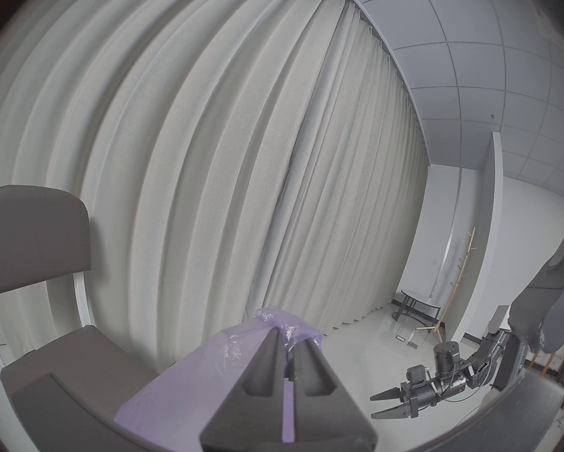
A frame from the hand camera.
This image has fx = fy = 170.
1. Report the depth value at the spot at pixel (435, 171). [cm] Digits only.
275.5
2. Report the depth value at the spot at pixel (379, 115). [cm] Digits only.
118.4
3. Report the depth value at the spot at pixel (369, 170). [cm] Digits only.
120.3
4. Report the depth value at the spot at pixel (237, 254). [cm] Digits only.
73.0
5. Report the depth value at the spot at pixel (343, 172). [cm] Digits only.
103.4
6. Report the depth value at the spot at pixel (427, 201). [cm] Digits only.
281.4
